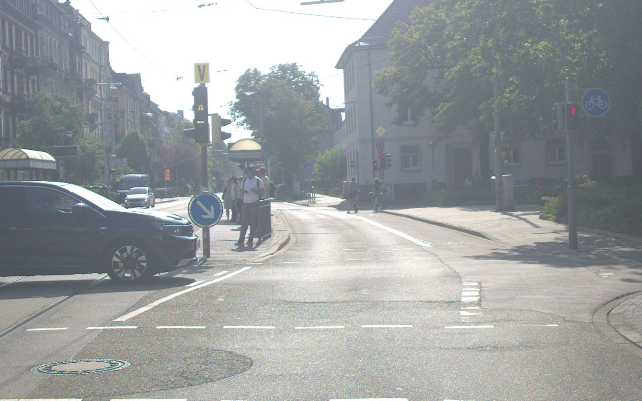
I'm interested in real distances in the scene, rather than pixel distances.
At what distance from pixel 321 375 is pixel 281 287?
748cm

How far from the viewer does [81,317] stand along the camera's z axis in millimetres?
12973

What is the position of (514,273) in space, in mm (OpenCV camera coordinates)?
(3004, 1122, 18228)

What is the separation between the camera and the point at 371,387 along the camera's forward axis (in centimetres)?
840

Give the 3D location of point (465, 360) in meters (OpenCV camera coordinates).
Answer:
(1.19, 1.32, 9.72)

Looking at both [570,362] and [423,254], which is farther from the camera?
[423,254]

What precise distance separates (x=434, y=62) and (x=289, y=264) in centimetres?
5069

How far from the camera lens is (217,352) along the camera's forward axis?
1031 centimetres

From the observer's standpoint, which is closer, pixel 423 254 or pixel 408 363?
pixel 408 363

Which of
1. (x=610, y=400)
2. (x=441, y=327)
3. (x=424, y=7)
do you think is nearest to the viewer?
(x=610, y=400)

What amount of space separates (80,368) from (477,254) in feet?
49.1

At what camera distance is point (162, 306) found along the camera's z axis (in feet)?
45.9

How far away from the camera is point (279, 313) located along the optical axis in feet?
43.7

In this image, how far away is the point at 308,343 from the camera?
10.7 m

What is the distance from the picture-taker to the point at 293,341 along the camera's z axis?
1090cm

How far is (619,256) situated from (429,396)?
14075 mm

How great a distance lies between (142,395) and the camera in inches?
322

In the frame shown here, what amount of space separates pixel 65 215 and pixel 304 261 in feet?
18.7

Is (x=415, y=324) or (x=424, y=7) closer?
(x=415, y=324)

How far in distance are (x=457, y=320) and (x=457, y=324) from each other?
0.67 ft

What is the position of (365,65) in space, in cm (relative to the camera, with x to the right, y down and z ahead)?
(298, -891, 7816)

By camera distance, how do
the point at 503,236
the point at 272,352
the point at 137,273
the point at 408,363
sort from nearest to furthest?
1. the point at 408,363
2. the point at 272,352
3. the point at 137,273
4. the point at 503,236

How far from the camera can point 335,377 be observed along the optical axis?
8.87 m
